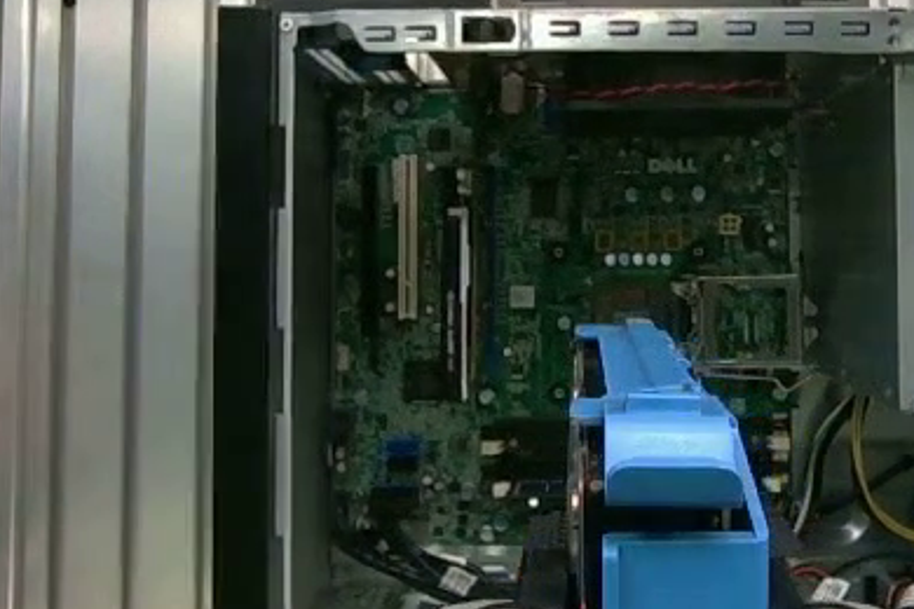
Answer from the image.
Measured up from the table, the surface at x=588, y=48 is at 17.7 centimeters.
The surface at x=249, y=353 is 17.5 centimeters above the table.
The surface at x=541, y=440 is 2.5 centimeters above the table.
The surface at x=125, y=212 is 0.0 centimeters above the table.
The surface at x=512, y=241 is 2.0 centimeters above the table.
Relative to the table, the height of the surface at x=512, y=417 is 2.2 centimeters.
